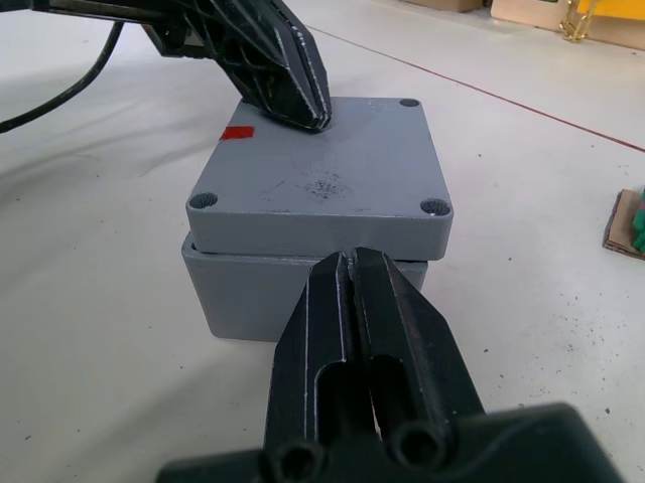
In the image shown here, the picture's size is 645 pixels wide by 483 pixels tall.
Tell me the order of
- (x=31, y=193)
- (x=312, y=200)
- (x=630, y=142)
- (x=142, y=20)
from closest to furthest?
1. (x=312, y=200)
2. (x=142, y=20)
3. (x=31, y=193)
4. (x=630, y=142)

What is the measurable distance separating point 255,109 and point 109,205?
0.095m

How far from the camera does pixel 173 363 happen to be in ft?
0.426

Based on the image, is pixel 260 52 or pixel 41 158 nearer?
pixel 260 52

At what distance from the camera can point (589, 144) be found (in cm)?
24.2

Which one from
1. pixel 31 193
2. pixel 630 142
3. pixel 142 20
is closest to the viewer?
pixel 142 20

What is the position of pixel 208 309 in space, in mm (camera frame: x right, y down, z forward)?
(-36, 21, 123)

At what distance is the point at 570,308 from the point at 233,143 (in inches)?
5.26

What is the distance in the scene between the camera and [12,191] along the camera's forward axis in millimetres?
193

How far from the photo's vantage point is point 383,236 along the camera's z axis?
103 millimetres

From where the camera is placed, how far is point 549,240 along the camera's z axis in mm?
172

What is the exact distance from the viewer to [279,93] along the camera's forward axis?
135 mm

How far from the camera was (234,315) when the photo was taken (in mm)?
124

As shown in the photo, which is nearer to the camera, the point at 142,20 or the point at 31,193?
the point at 142,20

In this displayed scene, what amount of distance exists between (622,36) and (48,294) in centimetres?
48.4

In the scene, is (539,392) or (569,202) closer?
(539,392)

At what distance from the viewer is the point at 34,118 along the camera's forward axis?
23.1 centimetres

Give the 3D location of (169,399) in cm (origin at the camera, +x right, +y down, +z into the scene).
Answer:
(-4.8, 4.9, 12.1)

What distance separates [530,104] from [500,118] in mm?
44

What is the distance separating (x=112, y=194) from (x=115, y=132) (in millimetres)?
64

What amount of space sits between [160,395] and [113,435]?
16 mm

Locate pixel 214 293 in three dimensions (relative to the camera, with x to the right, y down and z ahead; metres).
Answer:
(-0.033, 0.015, 0.117)

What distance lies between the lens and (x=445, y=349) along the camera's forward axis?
6.6cm
